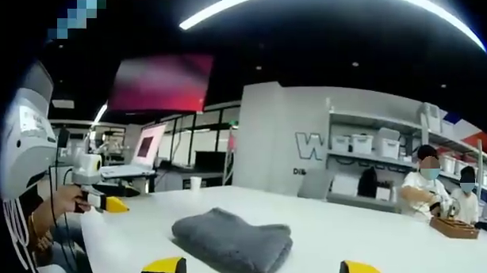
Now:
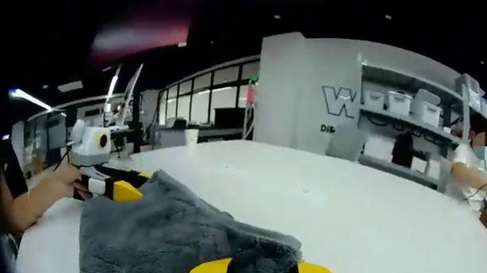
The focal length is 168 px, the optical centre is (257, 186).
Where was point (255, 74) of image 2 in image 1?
[235, 119]
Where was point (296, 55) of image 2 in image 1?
[273, 104]
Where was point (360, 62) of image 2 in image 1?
[328, 109]
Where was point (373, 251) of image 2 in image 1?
[322, 241]
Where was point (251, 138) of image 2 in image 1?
[230, 182]
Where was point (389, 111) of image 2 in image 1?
[353, 152]
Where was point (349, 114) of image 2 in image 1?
[318, 157]
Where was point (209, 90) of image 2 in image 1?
[191, 131]
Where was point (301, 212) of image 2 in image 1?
hidden
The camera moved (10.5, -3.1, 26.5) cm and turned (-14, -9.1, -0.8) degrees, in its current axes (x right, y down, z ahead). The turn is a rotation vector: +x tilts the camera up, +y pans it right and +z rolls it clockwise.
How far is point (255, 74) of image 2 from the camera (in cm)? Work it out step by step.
In image 1: (235, 119)
Lens distortion: too large to triangulate
Depth by eye ~ 312.9 cm
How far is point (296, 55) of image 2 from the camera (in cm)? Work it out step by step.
In image 1: (273, 104)
Lens distortion: too large to triangulate
Depth by eye ~ 207.4 cm
